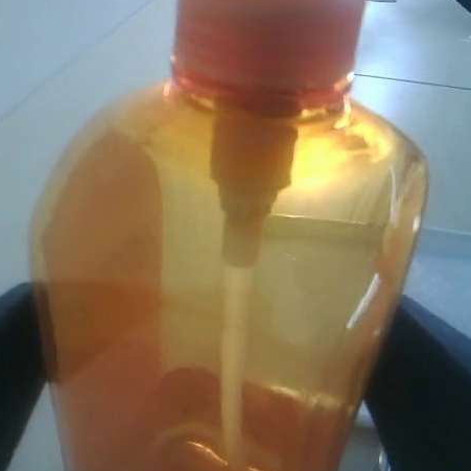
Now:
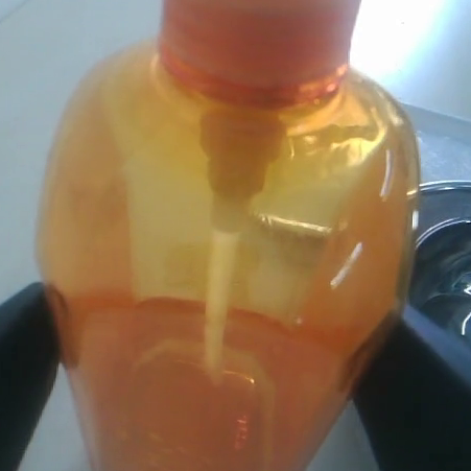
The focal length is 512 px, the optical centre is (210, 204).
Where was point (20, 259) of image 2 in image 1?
out of view
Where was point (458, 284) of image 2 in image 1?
out of view
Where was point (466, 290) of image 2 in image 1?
out of view
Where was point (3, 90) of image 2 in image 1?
out of view
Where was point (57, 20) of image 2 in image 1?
out of view
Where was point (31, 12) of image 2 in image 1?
out of view
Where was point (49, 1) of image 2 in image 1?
out of view
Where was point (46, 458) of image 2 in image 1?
out of view
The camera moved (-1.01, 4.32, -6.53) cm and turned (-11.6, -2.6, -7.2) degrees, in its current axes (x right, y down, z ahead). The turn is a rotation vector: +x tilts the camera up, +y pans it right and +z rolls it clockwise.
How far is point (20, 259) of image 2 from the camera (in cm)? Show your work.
Match in image 1: out of view, so can't triangulate
Estimated depth ≈ 32.0 cm
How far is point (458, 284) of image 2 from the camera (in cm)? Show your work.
Match in image 1: out of view, so can't triangulate
Estimated depth ≈ 29.1 cm
